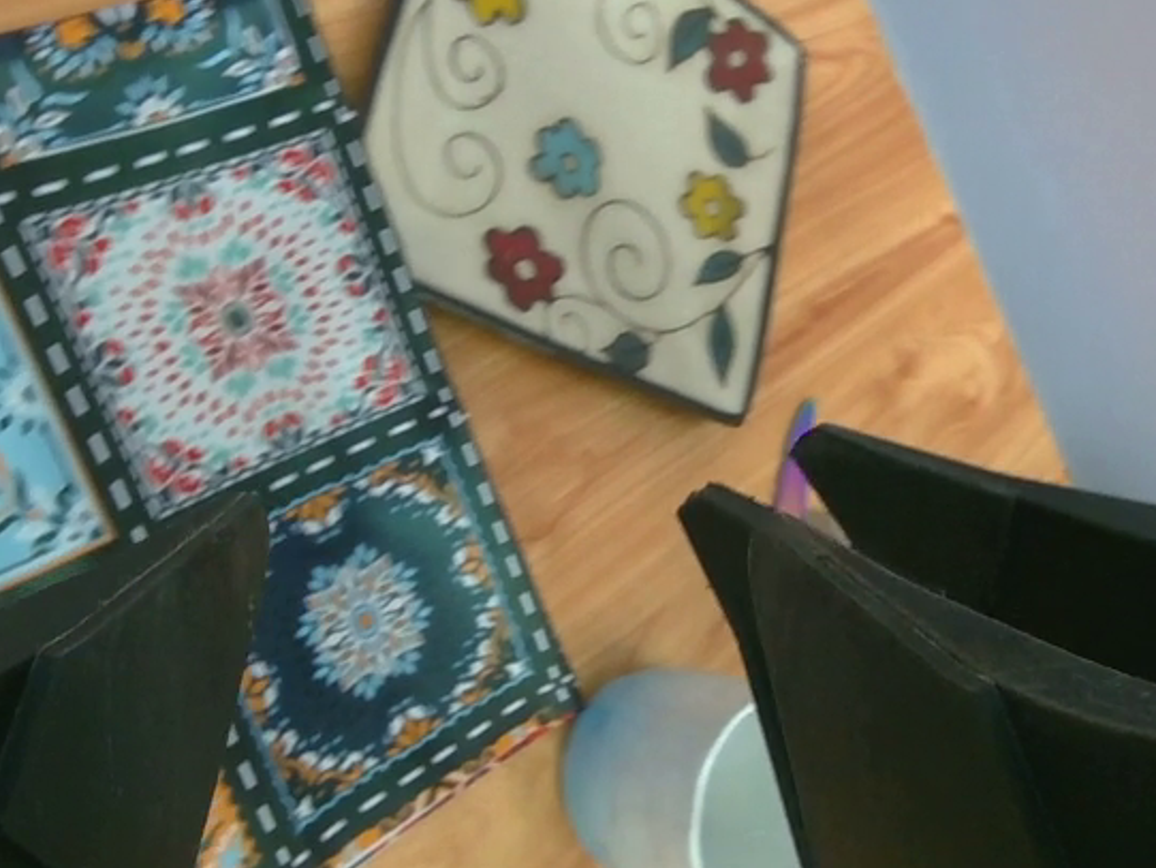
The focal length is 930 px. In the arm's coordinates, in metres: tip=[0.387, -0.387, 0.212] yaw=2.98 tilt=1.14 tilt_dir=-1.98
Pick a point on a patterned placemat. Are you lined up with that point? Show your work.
Patterned placemat: at (582, 118)
Spot straight below the gripper: (240, 561)
Gap right in the picture ≈ 0.129 m
Gap up in the picture ≈ 0.197 m
Picture right, in the arm's axes = (cos(yaw), sin(yaw)) = (cos(2.98), sin(2.98)) = (-0.987, 0.161)
Picture up, in the arm's axes = (-sin(yaw), cos(yaw)) = (-0.161, -0.987)
Move = gap right × picture right + gap up × picture up = 0.129 × (-0.987, 0.161) + 0.197 × (-0.161, -0.987) = (-0.159, -0.174) m
New position = tip + move = (0.387, -0.387) + (-0.159, -0.174) = (0.228, -0.561) m
Length of the move = √((-0.159)² + (-0.174)²) = 0.236 m
Lined up (within 0.02 m)? 0.236 ≥ 0.02, so no
